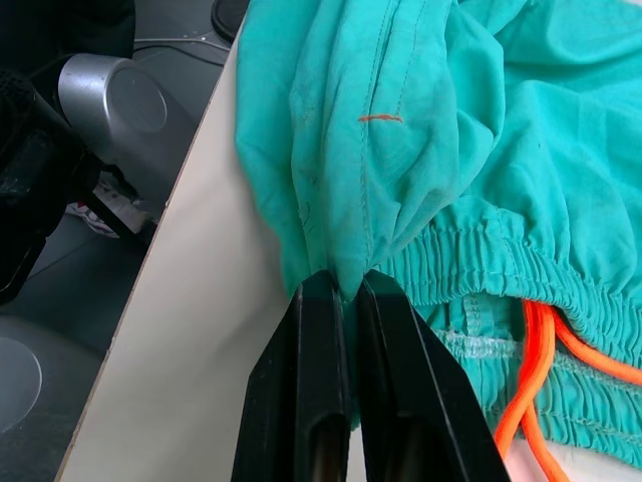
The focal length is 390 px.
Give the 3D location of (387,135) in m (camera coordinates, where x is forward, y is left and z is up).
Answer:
(0.109, -0.019, 0.028)

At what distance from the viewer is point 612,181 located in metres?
0.15

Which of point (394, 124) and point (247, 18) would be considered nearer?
point (394, 124)

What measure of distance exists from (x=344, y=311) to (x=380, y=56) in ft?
0.27

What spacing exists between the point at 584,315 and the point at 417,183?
0.07 metres

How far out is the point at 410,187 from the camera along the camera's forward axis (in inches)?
4.12

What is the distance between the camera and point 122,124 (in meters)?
0.33

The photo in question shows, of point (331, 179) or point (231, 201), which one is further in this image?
point (231, 201)

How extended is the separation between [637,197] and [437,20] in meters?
0.10

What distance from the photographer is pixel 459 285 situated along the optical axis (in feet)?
0.38

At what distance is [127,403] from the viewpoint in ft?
0.43

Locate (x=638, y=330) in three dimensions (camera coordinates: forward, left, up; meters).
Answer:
(0.129, -0.106, -0.031)

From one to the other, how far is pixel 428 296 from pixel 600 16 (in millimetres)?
169

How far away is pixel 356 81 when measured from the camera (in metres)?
0.11

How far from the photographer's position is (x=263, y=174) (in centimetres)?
14.1

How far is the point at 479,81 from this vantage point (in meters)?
0.15

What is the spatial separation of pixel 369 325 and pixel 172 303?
93mm

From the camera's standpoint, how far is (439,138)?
0.11m

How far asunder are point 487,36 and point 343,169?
0.339ft

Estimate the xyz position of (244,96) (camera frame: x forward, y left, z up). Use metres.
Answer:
(0.155, 0.030, 0.055)

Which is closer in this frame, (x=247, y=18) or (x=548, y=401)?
(x=548, y=401)
